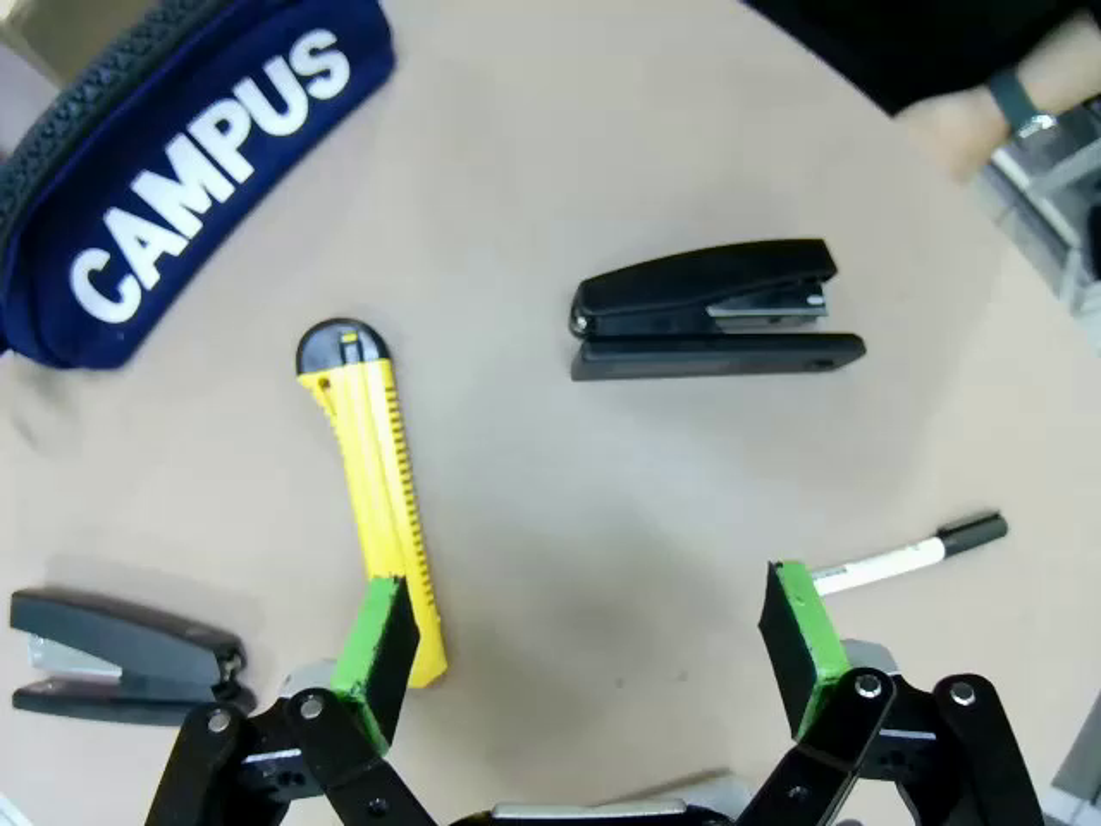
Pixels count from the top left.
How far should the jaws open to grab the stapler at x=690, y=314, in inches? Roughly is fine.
~2 inches
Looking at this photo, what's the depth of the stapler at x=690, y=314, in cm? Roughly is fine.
~24 centimetres
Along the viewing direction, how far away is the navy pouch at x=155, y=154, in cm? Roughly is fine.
~19 centimetres
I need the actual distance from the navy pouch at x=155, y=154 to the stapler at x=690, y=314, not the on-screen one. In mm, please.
~220 millimetres
